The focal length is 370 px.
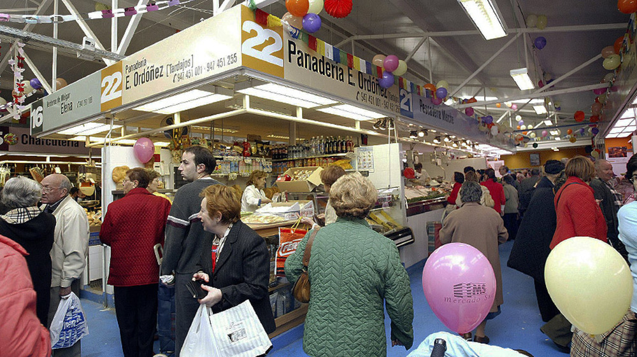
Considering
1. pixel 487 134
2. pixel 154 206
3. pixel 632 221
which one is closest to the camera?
pixel 632 221

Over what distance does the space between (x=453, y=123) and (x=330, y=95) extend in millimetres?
5818

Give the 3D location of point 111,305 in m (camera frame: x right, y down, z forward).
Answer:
(-2.94, 1.81, 5.25)

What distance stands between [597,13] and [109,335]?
351 inches

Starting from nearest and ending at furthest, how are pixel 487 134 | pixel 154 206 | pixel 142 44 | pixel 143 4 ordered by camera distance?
pixel 154 206 < pixel 143 4 < pixel 142 44 < pixel 487 134

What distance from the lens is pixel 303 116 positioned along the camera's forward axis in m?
8.30

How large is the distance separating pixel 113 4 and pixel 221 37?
2547 mm

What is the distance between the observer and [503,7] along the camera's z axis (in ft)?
21.6

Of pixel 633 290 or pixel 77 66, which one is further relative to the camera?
pixel 77 66

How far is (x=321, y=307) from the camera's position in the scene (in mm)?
1893

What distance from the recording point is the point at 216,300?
2.07 meters

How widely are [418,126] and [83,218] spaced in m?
6.36

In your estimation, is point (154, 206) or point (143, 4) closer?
point (154, 206)

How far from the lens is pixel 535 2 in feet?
20.7

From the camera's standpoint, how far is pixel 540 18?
20.8ft

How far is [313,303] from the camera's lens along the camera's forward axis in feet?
6.39

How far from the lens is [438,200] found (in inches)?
314

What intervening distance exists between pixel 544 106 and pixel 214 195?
14.0 metres

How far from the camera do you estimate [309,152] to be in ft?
23.9

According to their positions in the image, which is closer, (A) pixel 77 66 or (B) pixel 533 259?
(B) pixel 533 259

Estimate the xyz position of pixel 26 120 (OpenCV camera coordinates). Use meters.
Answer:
(-8.24, -1.64, 10.41)

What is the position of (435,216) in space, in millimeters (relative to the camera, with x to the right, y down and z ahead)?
(2434, 783, 7676)

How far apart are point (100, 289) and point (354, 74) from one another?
5112 mm
